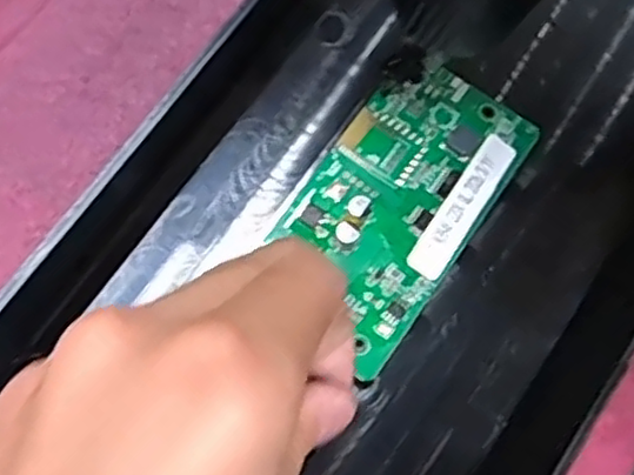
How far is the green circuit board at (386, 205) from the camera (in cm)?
23.0
